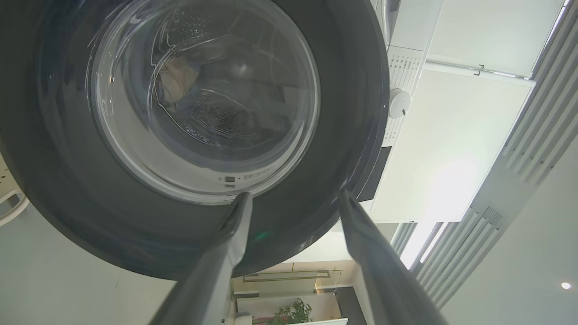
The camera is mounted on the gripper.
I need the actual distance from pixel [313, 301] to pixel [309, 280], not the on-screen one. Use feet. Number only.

2.3

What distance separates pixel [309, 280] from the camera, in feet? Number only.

13.8

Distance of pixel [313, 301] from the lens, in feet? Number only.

14.8

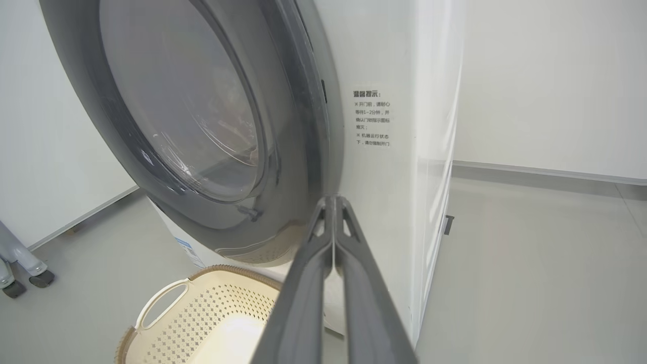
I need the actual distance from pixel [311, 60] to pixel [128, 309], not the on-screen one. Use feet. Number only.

2.6

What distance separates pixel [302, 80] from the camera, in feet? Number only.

0.6

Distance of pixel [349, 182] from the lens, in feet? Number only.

0.8

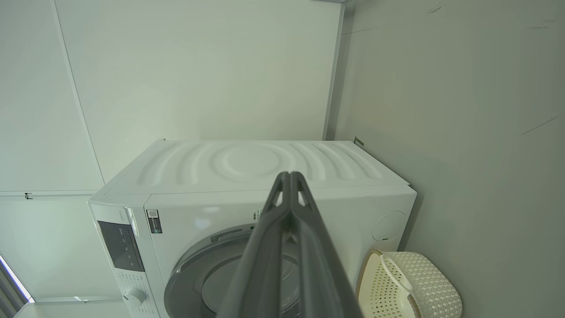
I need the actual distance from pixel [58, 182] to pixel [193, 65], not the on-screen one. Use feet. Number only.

2.9

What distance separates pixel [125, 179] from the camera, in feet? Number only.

2.0

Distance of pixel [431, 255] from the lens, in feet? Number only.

1.7

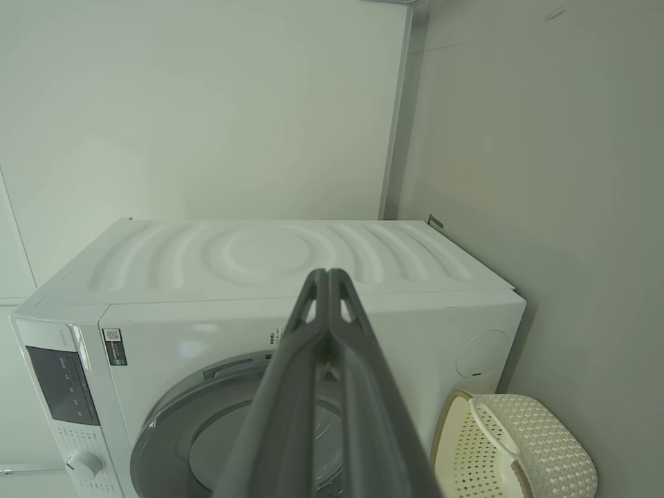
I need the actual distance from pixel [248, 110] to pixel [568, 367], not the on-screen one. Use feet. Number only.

3.1

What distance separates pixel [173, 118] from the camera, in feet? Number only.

3.2

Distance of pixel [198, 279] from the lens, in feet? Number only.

2.0

